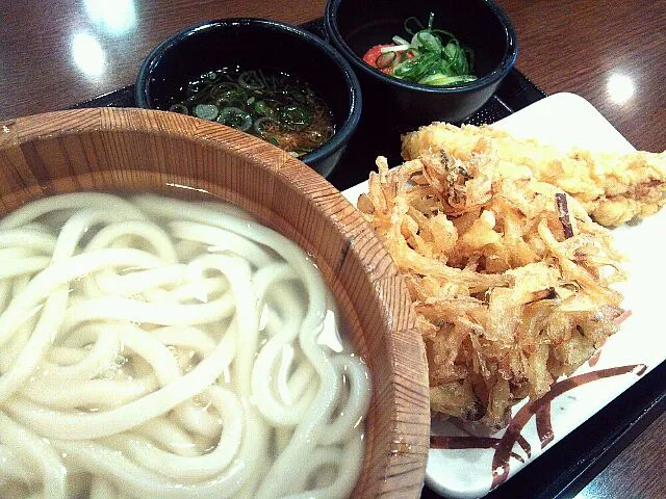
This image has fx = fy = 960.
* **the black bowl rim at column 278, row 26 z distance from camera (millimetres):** 510
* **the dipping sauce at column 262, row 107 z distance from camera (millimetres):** 515
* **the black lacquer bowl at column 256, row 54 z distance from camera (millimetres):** 521
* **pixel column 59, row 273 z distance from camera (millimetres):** 378
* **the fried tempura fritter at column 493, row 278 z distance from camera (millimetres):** 428
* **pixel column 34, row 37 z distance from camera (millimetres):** 574
